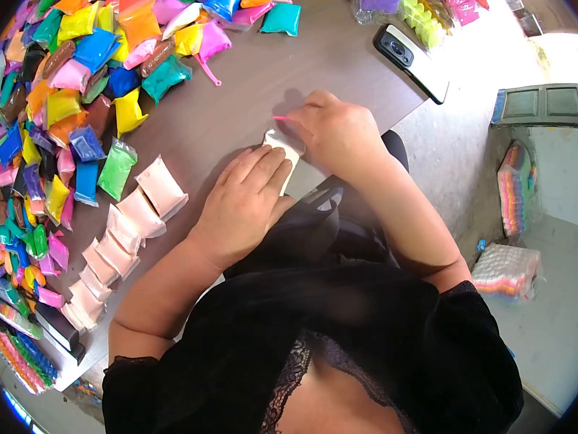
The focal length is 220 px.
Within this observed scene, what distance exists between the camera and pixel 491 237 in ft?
4.672

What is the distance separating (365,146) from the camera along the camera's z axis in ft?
0.689

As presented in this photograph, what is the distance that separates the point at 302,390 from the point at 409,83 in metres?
0.451

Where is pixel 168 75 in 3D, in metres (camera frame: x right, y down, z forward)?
(-0.159, -0.182, 0.215)

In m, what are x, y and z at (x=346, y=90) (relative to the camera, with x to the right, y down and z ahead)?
(0.083, -0.185, 0.280)

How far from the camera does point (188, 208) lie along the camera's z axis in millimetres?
276

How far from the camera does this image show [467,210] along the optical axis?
1.234 metres

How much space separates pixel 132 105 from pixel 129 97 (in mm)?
14

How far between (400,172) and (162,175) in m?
0.290

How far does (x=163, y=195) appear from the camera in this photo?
0.833 feet

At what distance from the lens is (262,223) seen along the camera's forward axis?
9.55 inches

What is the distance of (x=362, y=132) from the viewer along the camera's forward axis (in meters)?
0.206

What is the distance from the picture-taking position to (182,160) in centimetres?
25.9

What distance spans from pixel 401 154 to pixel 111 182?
57.7 cm

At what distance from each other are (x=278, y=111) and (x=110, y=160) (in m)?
0.244

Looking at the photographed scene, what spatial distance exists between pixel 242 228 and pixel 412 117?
1228 millimetres

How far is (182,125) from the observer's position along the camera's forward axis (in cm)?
24.9

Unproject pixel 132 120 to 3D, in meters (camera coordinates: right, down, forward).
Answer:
(-0.202, -0.122, 0.212)
